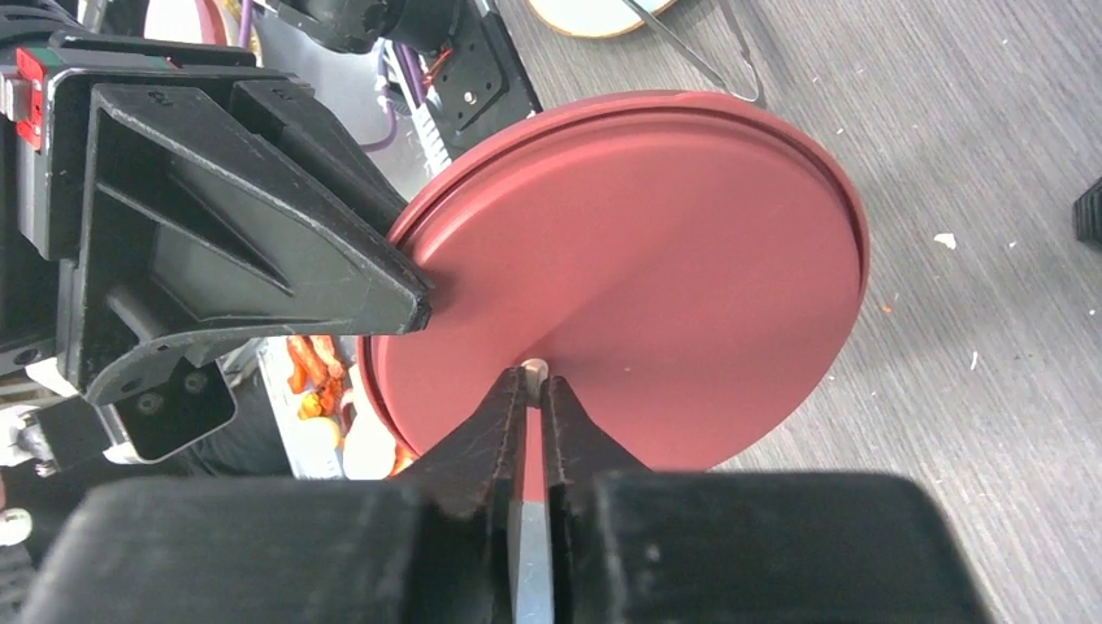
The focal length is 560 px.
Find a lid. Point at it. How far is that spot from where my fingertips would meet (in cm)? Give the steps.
Where the fingertips would meet: at (532, 387), depth ≈ 14.9 cm
Lid: at (637, 239), depth ≈ 12.7 cm
Forward = object depth - fingertip depth = 12.7 - 14.9 = -2.2 cm
Right of the fingertips ≈ 2.4 cm
Down from the fingertips ≈ -3.6 cm
Distance = sqrt(forward^2 + right^2 + down^2) = sqrt((-2.2)^2 + 2.4^2 + (-3.6)^2) = 4.9 cm
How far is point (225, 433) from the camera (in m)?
0.952
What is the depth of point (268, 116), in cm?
13.7
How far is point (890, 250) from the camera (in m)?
0.313
